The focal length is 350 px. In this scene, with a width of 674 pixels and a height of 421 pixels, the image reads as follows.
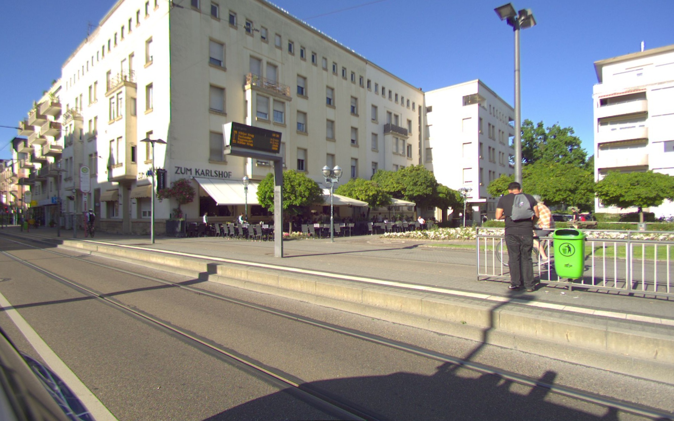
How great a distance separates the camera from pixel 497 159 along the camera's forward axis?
51.8 meters

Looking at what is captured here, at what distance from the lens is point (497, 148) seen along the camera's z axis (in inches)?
2040

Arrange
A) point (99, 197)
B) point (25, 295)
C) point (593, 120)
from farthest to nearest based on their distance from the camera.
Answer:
point (593, 120) → point (99, 197) → point (25, 295)

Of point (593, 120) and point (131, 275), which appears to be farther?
point (593, 120)

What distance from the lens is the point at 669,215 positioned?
118ft

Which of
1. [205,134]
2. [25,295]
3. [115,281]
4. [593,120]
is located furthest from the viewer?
[593,120]

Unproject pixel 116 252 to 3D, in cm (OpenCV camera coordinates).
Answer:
(-770, 149, 1249)

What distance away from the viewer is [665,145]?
36.7m

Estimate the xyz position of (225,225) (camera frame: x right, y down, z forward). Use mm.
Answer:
(-6343, 946, 20928)

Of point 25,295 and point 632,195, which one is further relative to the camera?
point 632,195

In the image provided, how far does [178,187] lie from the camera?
22443 millimetres

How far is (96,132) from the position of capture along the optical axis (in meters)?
33.5

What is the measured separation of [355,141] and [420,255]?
92.4ft

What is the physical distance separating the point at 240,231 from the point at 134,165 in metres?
12.5

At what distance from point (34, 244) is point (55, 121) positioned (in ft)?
121

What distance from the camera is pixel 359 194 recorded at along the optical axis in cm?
2770

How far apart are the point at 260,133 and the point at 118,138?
74.6 ft

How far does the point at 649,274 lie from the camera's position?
7356 mm

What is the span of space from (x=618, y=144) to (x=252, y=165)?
4010cm

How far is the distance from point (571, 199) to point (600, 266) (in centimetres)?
2853

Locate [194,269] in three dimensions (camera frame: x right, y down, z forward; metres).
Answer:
(-3.45, 1.48, 8.79)

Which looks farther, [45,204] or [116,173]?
[45,204]

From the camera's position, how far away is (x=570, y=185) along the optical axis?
28.1 metres
